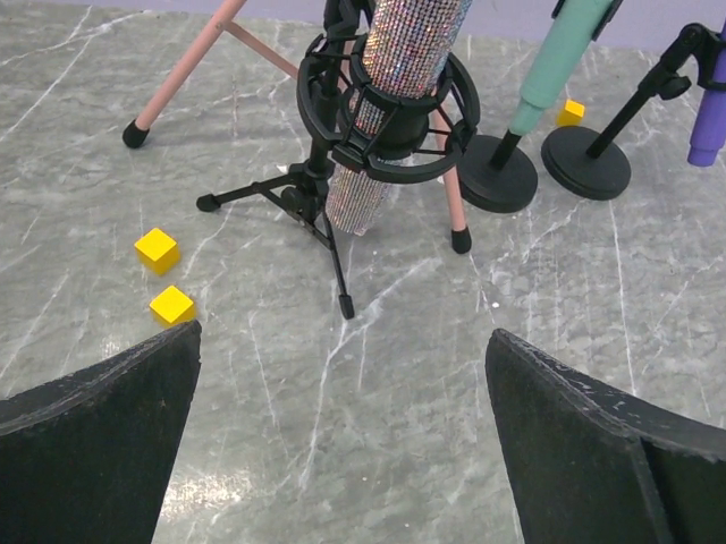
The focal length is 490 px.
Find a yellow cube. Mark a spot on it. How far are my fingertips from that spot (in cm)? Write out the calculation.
Where the fingertips would meet: pixel (342, 332), depth ≈ 14.9 cm
Yellow cube: pixel (158, 252), depth ≈ 40.9 cm
Forward = object depth − fingertip depth = 40.9 − 14.9 = 26.0 cm
Right of the fingertips ≈ -16.5 cm
Down from the fingertips ≈ -3.7 cm
Distance = √(forward² + right² + down²) = √(26.0² + (-16.5)² + (-3.7)²) = 31.0 cm
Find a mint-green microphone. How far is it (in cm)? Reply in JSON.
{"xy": [496, 169], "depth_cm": 55.5}
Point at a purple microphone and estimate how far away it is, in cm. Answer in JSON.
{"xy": [709, 142], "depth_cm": 49.1}
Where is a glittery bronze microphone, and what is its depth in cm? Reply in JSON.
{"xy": [415, 25], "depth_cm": 21.6}
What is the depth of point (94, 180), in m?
0.46
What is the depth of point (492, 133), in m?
0.61
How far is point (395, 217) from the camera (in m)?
0.51
